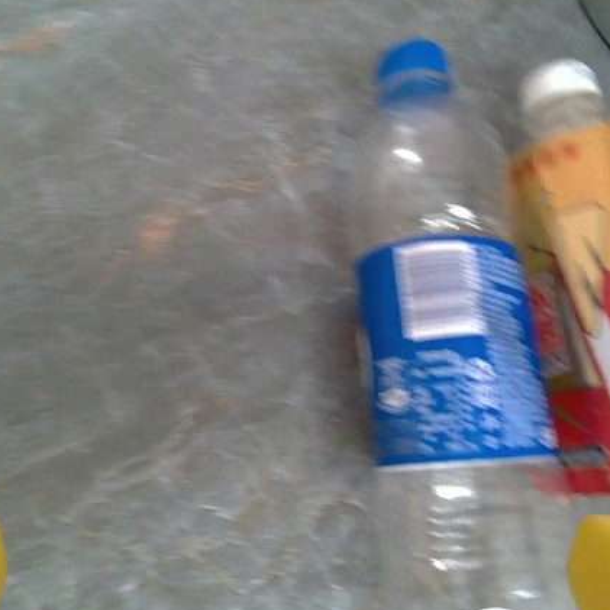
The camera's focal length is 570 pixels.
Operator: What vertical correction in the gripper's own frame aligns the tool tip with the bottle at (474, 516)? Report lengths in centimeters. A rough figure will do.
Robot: Down 6 centimeters.
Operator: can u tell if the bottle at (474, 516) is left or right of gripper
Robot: Right.
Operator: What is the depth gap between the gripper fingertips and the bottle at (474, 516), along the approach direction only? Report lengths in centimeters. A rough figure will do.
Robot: 7 centimeters.
